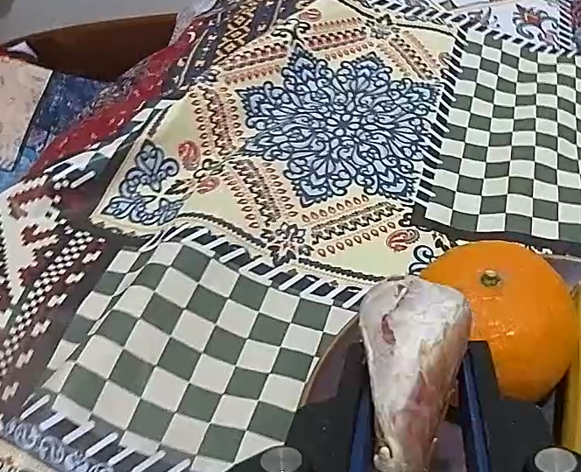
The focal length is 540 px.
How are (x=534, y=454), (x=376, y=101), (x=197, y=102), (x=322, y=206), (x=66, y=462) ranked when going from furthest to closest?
(x=376, y=101), (x=197, y=102), (x=322, y=206), (x=66, y=462), (x=534, y=454)

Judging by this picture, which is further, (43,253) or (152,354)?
(43,253)

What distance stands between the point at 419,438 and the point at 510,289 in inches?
3.75

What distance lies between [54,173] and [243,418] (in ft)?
0.573

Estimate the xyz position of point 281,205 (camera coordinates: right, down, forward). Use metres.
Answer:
(-0.005, -0.016, 0.282)

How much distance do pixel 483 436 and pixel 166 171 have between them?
10.02 inches

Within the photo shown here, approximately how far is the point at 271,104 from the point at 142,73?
19.8 centimetres

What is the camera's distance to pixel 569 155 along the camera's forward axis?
29.7 centimetres

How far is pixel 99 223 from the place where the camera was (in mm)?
278

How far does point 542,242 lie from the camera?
0.845ft

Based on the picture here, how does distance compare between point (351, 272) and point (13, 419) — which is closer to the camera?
point (13, 419)

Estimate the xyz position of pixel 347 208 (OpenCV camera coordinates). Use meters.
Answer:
(0.030, -0.014, 0.286)

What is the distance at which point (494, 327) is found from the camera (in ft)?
0.548

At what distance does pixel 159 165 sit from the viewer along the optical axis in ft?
0.994

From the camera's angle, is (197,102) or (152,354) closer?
(152,354)

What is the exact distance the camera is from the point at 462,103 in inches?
13.26

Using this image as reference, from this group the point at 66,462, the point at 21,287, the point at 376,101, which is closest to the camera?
the point at 66,462

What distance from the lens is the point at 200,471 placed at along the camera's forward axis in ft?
0.585

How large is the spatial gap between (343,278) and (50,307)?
0.141m

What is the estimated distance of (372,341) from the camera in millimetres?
104

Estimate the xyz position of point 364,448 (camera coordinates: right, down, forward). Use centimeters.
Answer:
(1.2, 3.8, 9.0)

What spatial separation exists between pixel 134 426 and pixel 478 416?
14.4 cm

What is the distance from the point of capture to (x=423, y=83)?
0.347 m
